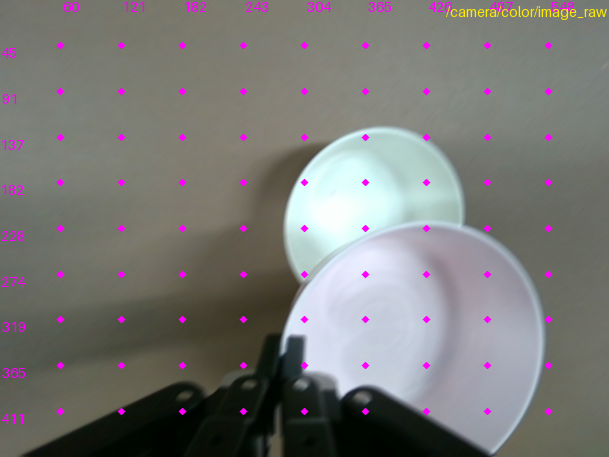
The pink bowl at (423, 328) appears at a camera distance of 19.2 centimeters.
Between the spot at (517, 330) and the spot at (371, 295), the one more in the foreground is the spot at (517, 330).
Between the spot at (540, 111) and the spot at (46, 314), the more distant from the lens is the spot at (540, 111).
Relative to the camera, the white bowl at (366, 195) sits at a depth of 25.6 centimeters.
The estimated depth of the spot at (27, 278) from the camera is 23.0 centimeters.
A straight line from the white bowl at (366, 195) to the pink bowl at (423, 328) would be 10.1 centimeters long.
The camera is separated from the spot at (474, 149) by 27.7 centimeters.
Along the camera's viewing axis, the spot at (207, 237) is 24.9 centimeters out.
